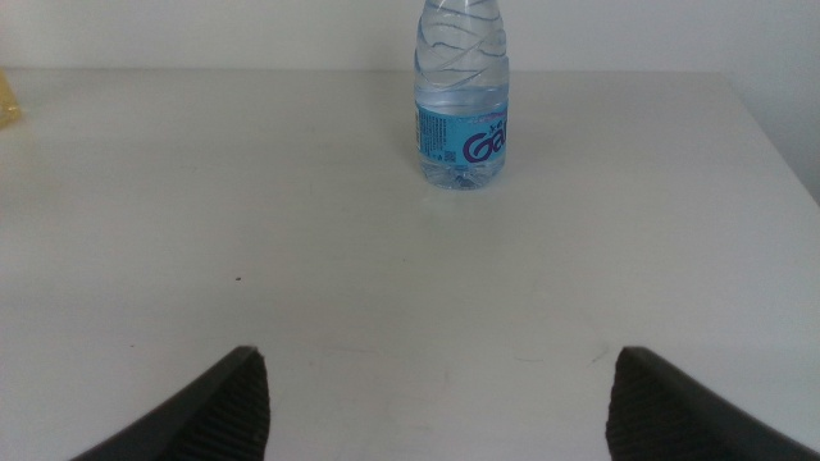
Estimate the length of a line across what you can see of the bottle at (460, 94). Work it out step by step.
Real size: about 6.4 cm
Endpoints: (415, 94), (508, 94)
Apparent size = 508 - 415 = 93 px
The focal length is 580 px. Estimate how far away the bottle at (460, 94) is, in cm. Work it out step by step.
Depth = focal length * real size / apparent size = 580 * 6.4 / 93 = 39.9 cm
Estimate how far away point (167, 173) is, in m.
0.467
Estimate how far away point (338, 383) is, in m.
0.290
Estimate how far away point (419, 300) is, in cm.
33.6
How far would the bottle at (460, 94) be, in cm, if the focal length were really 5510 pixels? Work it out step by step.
Depth = focal length * real size / apparent size = 5510 * 6.4 / 93 = 379.2 cm
